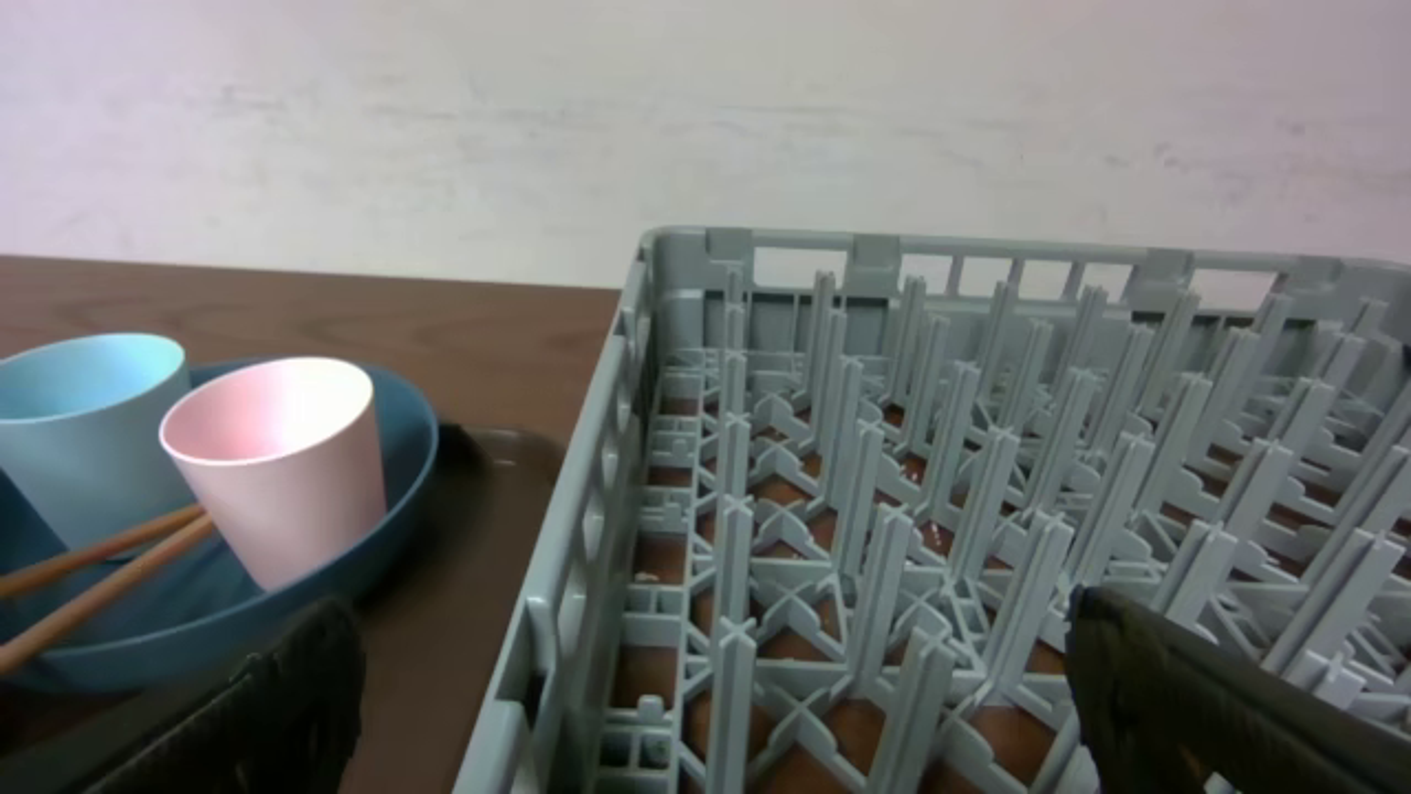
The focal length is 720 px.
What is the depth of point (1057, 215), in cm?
54.9
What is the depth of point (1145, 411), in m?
0.43
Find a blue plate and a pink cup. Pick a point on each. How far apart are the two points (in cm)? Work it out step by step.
Blue plate: at (144, 658), depth ≈ 23.7 cm
Pink cup: at (272, 431), depth ≈ 31.0 cm
Gap across the image ≈ 7.2 cm
Depth gap = 31.0 − 23.7 = 7.3 cm
Distance = √(gap across the image² + depth gap²) = √(7.2² + 7.3²) = 10.3 cm
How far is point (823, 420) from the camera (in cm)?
41.9
